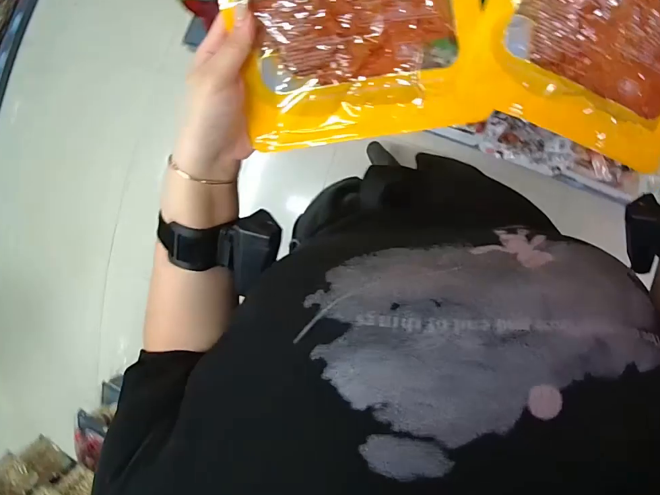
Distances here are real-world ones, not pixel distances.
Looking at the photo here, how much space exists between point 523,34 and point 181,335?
350mm

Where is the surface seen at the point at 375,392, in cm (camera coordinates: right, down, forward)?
(1.8, 6.1, 16.5)

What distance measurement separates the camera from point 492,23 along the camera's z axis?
22.9 cm

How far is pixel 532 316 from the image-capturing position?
17.6 cm

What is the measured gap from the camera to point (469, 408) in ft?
0.50

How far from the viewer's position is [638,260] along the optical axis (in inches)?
11.30

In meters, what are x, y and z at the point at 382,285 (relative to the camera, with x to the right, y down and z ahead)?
(0.025, 0.019, 0.202)

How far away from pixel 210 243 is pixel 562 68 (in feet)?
0.94

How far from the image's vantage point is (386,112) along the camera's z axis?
10.70 inches

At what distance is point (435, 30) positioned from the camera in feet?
0.78

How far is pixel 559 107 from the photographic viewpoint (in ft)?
0.82

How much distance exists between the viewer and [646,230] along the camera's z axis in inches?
10.33

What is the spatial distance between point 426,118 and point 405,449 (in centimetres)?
21.4

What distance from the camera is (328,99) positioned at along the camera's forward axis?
0.890 ft

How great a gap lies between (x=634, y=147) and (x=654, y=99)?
0.04m

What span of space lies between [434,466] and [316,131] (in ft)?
0.74

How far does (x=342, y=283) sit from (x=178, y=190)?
15.4 cm

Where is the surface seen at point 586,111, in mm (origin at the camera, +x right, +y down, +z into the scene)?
(183, -96, 244)
